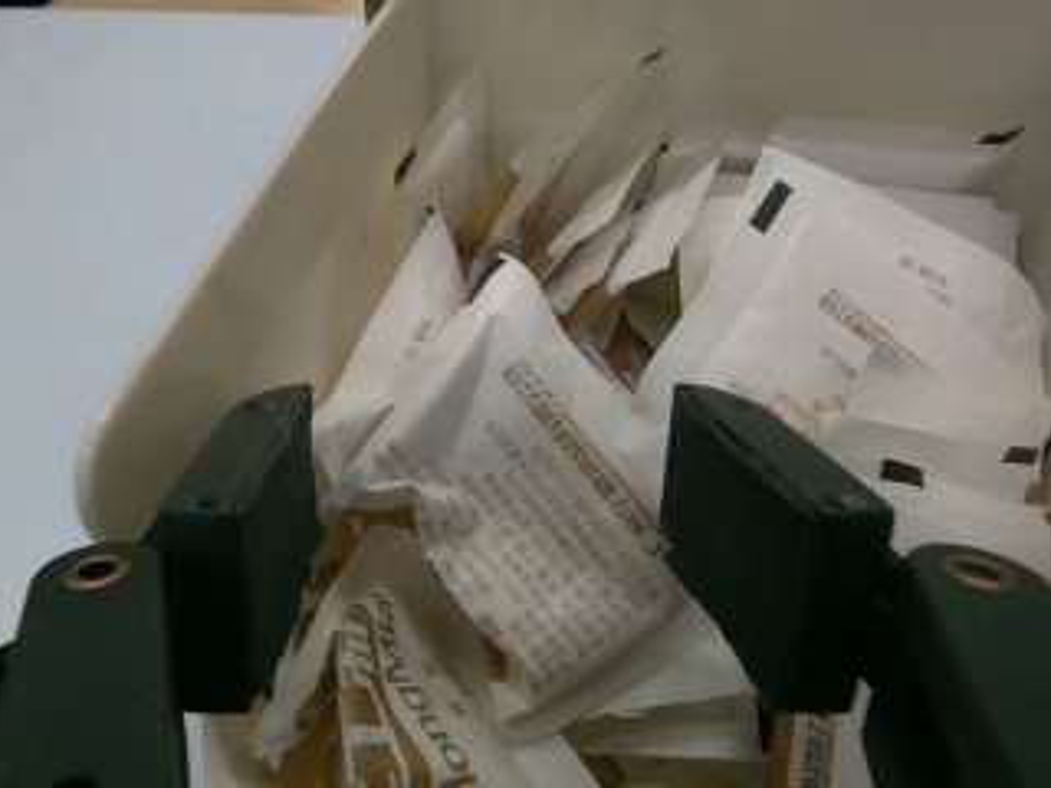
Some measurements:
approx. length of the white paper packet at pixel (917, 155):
44 millimeters
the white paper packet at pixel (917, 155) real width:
11 millimeters
